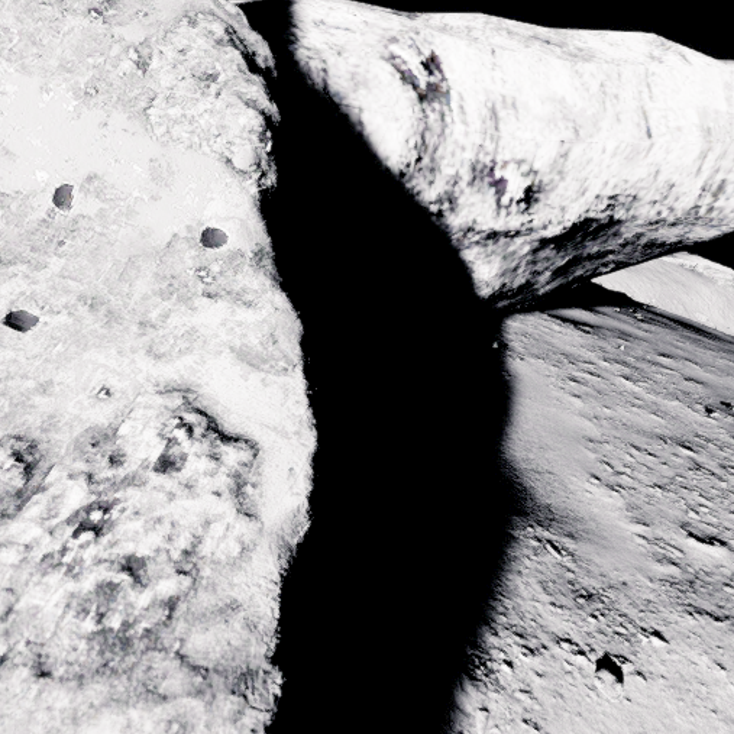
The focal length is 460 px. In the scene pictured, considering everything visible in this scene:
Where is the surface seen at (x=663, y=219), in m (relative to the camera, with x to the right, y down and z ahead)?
(2.10, -1.05, 3.13)

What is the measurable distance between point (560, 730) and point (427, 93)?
2.76m

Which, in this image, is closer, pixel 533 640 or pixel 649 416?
pixel 533 640

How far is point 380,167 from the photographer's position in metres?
2.47

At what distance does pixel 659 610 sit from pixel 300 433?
136 cm

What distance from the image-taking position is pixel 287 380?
3.84 feet

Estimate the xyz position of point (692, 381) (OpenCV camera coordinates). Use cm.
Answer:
(262, 10, 364)

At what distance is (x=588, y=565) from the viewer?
1.68 meters

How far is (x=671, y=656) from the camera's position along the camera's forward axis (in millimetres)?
1401

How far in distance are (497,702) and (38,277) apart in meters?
1.66

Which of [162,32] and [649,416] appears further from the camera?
[649,416]

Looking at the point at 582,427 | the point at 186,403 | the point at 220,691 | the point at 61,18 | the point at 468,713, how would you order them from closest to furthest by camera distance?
the point at 220,691 < the point at 186,403 < the point at 468,713 < the point at 61,18 < the point at 582,427

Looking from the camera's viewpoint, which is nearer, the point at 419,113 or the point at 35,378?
the point at 35,378

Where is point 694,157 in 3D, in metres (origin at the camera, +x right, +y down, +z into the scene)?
(2.08, -1.34, 2.78)

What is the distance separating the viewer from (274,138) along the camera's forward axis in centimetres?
149

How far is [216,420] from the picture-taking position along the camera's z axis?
41.3 inches

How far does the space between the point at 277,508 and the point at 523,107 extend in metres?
2.72

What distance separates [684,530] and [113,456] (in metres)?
2.12

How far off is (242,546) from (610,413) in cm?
258

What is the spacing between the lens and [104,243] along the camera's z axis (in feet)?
4.38

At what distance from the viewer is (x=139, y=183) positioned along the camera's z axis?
4.48 ft

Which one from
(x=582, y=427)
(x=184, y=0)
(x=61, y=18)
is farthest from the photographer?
(x=582, y=427)

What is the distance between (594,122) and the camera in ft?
8.74
